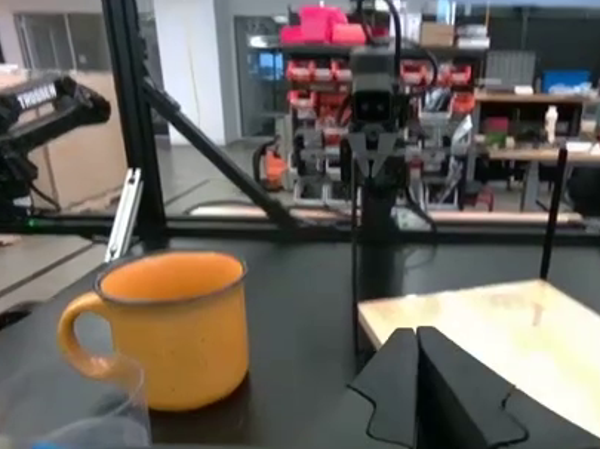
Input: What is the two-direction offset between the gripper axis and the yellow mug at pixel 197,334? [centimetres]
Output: left by 12.9 cm; down by 10.8 cm
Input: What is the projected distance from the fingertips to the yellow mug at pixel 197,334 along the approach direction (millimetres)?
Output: 200 mm
